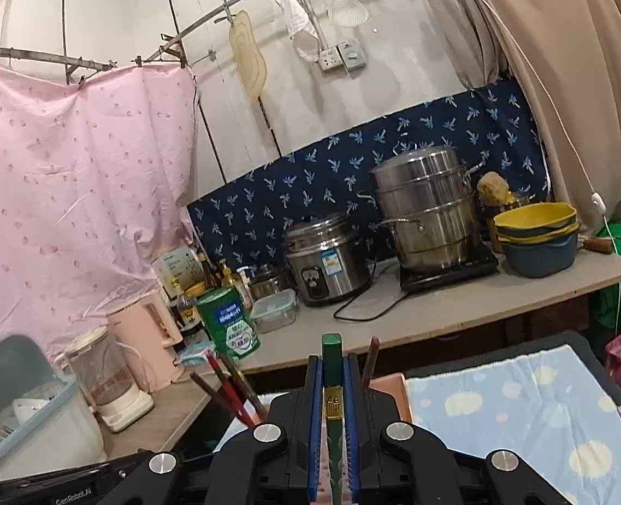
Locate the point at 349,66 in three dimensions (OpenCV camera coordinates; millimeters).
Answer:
(142, -749, 1211)

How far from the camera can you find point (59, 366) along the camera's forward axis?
2.085ft

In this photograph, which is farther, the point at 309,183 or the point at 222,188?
the point at 222,188

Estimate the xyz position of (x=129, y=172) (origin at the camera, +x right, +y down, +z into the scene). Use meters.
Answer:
(-0.693, -0.314, 1.139)

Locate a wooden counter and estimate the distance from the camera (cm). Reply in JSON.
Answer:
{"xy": [468, 309], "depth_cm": 70.3}

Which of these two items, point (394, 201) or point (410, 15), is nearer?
point (394, 201)

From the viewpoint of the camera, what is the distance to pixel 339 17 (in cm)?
100.4

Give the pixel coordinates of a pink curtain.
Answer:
(31, 200)

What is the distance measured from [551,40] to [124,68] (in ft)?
5.185

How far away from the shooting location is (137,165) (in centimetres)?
116.3

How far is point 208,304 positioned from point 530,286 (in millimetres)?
821

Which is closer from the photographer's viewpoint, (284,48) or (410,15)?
(410,15)

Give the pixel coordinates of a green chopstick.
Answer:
(335,440)

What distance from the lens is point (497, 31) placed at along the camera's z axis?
0.854 m

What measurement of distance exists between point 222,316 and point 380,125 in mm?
842

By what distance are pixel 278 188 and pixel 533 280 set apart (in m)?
0.966

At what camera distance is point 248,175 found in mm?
1337

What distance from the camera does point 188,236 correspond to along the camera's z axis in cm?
145.8

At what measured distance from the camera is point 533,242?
663 millimetres

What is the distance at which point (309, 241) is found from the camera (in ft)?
3.429
